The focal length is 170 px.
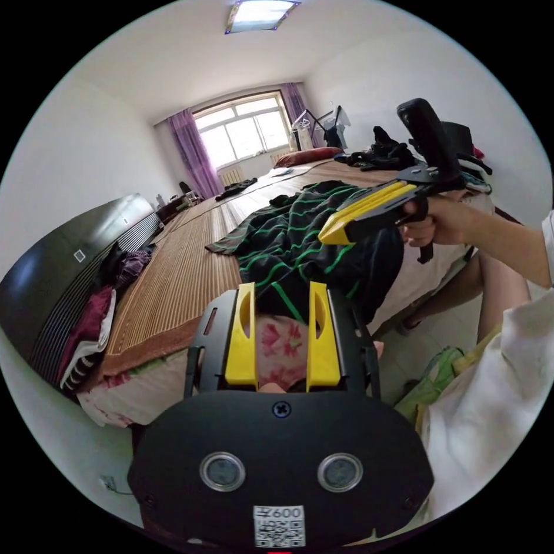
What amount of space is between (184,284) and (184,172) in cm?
544.1

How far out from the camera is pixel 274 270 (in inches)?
15.25

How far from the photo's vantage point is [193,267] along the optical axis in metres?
0.620

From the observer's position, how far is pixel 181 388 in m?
0.322

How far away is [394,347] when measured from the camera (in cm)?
78.2

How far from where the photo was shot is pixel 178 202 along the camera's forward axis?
2595mm

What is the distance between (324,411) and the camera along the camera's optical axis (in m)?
0.044

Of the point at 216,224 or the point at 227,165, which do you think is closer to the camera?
the point at 216,224

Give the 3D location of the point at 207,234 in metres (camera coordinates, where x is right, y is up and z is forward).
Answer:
(-0.383, 0.235, 0.869)

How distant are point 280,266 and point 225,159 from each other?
5780 mm

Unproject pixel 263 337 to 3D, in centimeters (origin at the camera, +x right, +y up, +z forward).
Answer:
(-2.8, -12.6, 33.8)

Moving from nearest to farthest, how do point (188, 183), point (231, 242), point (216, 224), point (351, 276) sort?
point (351, 276)
point (231, 242)
point (216, 224)
point (188, 183)

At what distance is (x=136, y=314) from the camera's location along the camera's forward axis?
50.3cm

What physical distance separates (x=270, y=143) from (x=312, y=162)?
406.1cm

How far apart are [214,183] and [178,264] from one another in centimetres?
500.2

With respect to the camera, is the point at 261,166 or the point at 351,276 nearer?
the point at 351,276

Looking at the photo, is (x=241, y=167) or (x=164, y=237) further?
(x=241, y=167)

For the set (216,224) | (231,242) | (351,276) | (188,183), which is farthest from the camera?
(188,183)

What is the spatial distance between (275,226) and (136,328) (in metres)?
0.605

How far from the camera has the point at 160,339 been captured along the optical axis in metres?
0.359

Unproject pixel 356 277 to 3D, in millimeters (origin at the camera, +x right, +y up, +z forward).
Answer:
(167, 0, 327)

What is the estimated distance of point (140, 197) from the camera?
200.1cm

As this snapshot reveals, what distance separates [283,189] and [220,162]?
4.876 meters
